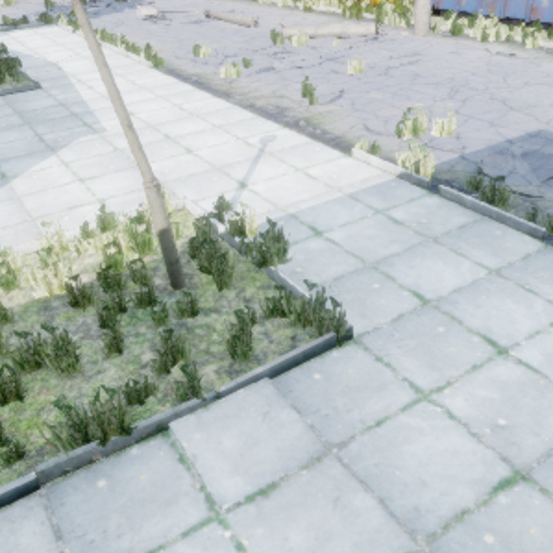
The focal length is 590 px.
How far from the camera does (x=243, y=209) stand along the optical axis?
7725 millimetres

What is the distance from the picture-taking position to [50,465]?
181 inches

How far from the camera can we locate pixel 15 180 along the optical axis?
10.1 metres

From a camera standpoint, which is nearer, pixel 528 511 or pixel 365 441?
pixel 528 511

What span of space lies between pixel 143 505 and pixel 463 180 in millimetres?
6500

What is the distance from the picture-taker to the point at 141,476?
15.1 ft

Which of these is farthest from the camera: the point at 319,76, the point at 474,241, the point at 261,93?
the point at 319,76

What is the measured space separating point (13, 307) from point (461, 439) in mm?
4967

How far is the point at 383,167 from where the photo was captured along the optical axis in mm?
9300

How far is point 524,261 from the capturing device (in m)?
6.77

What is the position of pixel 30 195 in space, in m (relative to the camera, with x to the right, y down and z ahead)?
(-3.85, -1.29, 9.49)

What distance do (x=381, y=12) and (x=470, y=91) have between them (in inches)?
372

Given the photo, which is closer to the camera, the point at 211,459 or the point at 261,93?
the point at 211,459

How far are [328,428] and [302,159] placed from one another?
19.8 feet

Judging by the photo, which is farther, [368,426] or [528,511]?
[368,426]

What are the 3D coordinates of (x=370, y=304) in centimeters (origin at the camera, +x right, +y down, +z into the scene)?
(102, 29, 629)

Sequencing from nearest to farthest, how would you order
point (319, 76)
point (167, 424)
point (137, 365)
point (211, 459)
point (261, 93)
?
point (211, 459)
point (167, 424)
point (137, 365)
point (261, 93)
point (319, 76)

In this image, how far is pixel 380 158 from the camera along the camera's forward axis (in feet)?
32.2

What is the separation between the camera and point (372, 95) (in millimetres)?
12993

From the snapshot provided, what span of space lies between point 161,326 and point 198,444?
5.88 ft

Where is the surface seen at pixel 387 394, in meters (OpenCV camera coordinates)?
(0.98, 1.03, 5.13)

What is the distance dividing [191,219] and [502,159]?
5.00m

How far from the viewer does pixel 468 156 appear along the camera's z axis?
961cm
